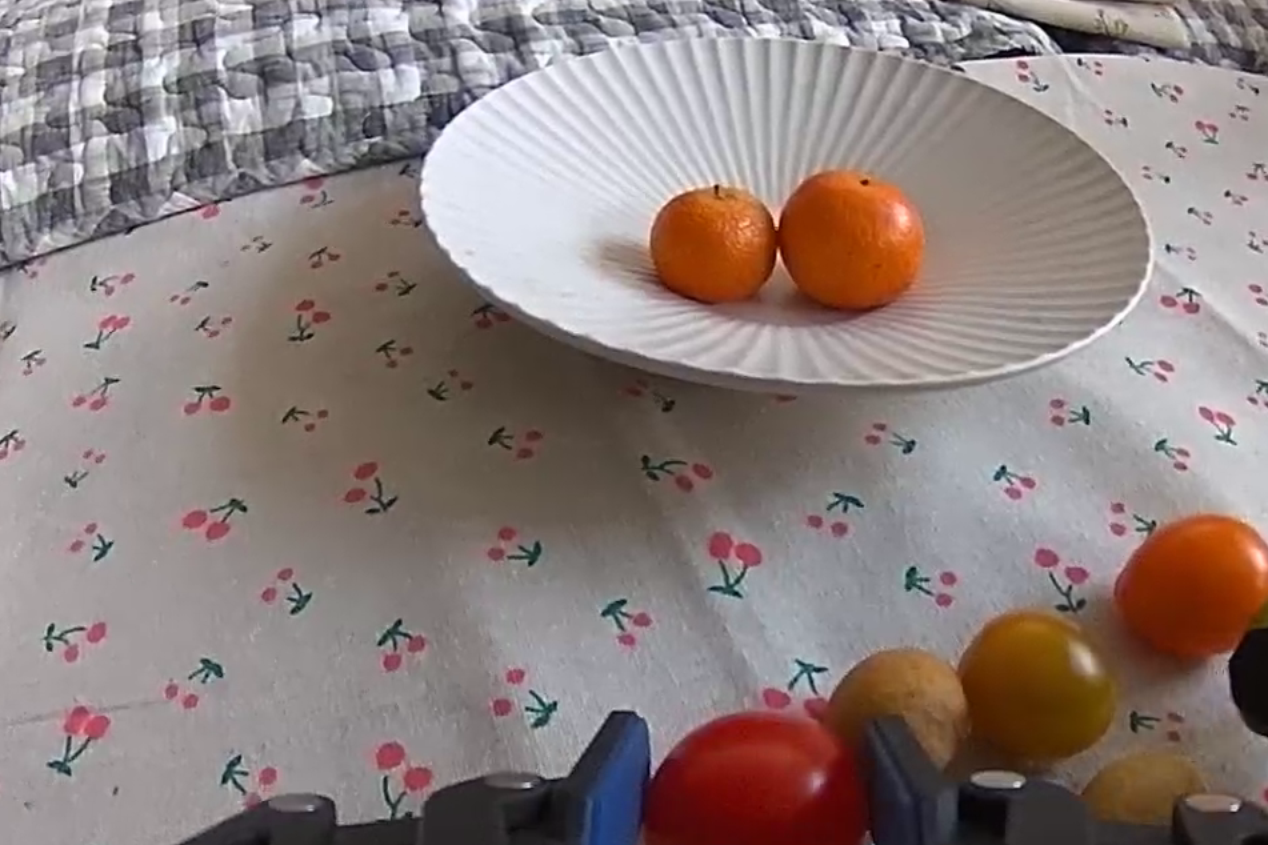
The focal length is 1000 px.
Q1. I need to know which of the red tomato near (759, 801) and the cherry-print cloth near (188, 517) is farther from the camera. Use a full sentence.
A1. Of the red tomato near (759, 801) and the cherry-print cloth near (188, 517), the camera is farther from the cherry-print cloth.

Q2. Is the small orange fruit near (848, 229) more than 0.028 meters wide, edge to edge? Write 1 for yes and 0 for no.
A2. 1

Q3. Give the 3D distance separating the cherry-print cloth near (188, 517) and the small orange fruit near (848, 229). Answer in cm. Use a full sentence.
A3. The 3D distance between the cherry-print cloth near (188, 517) and the small orange fruit near (848, 229) comes to 19.0 centimeters.

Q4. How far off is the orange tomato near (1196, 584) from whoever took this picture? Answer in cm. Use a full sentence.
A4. The estimated depth of the orange tomato near (1196, 584) from the camera is 19.9 centimeters.

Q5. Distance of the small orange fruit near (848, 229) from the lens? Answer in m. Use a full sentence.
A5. The distance between the lens and the small orange fruit near (848, 229) is 0.267 meters.

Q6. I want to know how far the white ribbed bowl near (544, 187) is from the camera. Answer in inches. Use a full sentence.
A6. Along the camera's viewing axis, the white ribbed bowl near (544, 187) is 11.4 inches out.

